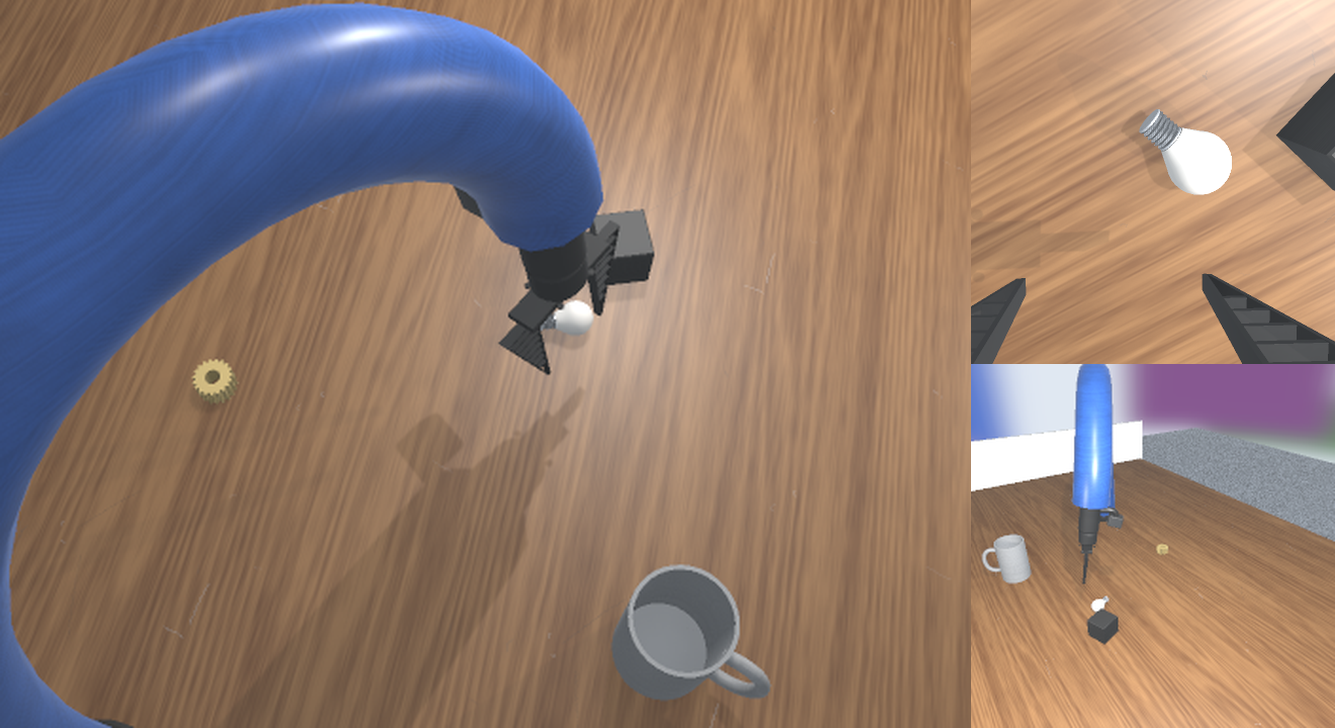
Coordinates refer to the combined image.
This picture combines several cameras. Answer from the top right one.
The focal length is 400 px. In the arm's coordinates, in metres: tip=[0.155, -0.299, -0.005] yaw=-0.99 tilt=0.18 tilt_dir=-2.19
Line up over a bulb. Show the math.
Bulb: pixel (1190, 154)
Where the gripper would land: (1103, 210)
Error right in the image ≈ 0.037 m
Error up in the image ≈ 0.034 m
Image right, in the arm's axes = (cos(yaw), sin(yaw)) = (cos(-0.99), sin(-0.99)) = (0.549, -0.836)
Image up, in the arm's axes = (-sin(yaw), cos(yaw)) = (0.836, 0.549)
Move = error right · image right + error up · image up = 0.037 · (0.549, -0.836) + 0.034 · (0.836, 0.549) = (0.049, -0.012) m
Goal = tip + move = (0.155, -0.299) + (0.049, -0.012) = (0.204, -0.311) m
Distance to move = √(0.049² + (-0.012)²) = 0.050 m
Lined up already (within 0.02 m)? 0.050 ≥ 0.02, so no
